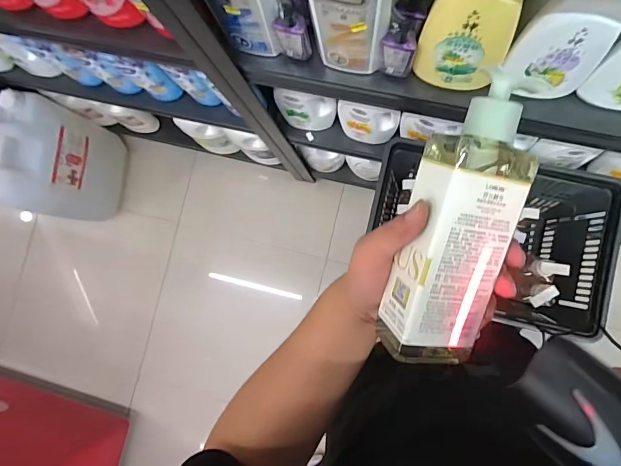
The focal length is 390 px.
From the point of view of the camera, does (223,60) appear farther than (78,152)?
No

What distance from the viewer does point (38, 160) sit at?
1256 millimetres

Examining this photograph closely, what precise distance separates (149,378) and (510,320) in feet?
4.773

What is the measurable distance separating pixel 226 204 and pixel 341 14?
1.281 metres

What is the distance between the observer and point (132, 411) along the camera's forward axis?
5.269 ft

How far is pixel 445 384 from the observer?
1.301ft

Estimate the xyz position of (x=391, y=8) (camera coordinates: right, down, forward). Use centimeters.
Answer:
(10.0, -27.6, 47.6)

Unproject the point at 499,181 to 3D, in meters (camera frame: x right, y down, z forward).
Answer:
(0.129, -0.035, 0.261)

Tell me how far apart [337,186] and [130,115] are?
0.796 meters

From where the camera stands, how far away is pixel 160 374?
168.0 centimetres

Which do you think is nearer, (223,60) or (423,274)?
(423,274)

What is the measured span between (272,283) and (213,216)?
0.442 metres

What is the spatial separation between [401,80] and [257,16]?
9.05 inches

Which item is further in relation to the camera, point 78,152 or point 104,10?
point 78,152

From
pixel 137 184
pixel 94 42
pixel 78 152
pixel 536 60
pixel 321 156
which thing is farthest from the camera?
pixel 137 184

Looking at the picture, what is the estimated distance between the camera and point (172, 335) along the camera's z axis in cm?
170.2

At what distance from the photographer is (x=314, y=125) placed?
938mm

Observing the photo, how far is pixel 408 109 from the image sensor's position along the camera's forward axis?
652mm

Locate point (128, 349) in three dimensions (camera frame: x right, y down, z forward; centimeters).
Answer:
(-75.6, 48.5, 165.6)

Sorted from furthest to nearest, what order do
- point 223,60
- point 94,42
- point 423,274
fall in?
point 94,42 > point 223,60 > point 423,274

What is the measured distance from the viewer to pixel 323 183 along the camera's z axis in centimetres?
162.7

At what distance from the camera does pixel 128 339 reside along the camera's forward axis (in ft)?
5.499

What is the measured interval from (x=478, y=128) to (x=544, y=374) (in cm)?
16.5
